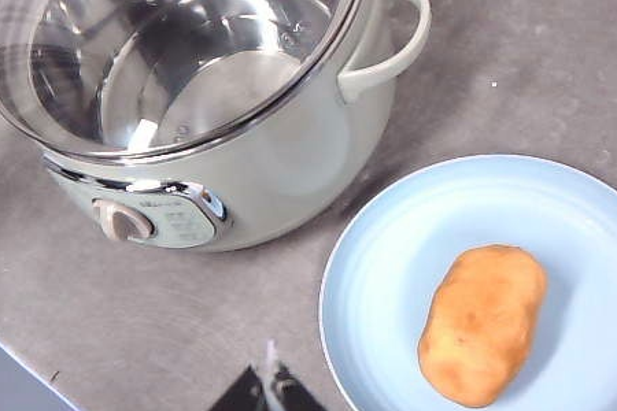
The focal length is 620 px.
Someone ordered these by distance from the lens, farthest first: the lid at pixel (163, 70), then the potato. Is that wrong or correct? correct
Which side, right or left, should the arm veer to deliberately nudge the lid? left
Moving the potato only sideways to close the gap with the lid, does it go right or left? left
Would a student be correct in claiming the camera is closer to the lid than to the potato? no
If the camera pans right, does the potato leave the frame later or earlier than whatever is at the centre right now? later
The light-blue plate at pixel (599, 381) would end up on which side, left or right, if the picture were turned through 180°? left
